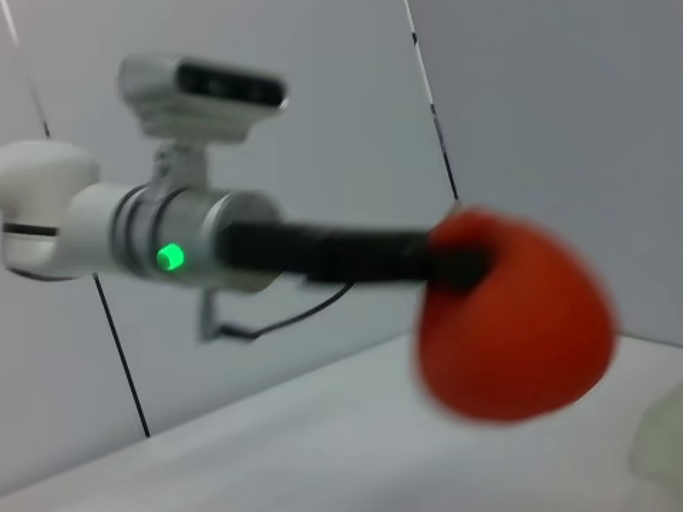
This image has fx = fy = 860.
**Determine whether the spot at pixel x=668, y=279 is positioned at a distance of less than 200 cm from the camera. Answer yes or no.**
yes

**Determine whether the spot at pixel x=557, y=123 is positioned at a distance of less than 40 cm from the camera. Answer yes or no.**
no

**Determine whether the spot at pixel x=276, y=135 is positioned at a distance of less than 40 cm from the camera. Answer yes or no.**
no

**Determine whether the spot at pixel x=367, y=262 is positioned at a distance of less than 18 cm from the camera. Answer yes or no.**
no

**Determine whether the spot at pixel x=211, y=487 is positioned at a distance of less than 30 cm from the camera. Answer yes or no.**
no

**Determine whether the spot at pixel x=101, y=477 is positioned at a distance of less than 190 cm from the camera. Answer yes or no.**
yes

